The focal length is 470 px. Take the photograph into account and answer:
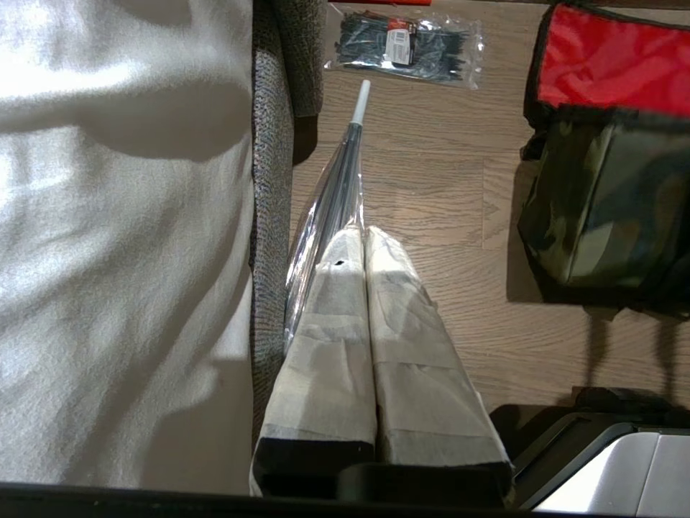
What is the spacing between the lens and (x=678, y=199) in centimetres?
44.3

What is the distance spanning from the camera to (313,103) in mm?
519

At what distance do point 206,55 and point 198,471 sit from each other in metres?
0.170

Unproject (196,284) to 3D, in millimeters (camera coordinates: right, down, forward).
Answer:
(-57, 10, 175)

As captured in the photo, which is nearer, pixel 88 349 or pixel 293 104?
pixel 88 349

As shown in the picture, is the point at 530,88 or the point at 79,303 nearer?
the point at 79,303

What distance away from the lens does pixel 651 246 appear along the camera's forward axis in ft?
1.495

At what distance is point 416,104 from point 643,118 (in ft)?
1.009

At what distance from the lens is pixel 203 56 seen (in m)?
0.182

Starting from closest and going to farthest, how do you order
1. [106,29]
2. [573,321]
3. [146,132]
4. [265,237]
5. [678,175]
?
[106,29]
[146,132]
[265,237]
[678,175]
[573,321]

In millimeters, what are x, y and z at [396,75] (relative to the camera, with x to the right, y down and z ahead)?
(73, -266, 678)

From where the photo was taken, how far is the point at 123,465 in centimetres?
13.1

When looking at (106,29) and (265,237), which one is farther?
(265,237)

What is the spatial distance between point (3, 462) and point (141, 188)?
0.078 meters

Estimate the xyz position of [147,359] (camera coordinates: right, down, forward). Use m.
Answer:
(-0.062, 0.032, 0.142)

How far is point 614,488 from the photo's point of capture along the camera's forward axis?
1.183 feet

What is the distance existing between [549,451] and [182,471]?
0.329 metres

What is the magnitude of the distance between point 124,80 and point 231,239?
0.101m

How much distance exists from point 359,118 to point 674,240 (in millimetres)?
393

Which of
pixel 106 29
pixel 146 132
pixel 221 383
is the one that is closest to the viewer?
pixel 106 29

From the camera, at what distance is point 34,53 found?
96 millimetres

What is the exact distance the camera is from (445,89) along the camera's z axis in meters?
0.680

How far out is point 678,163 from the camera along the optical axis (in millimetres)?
437
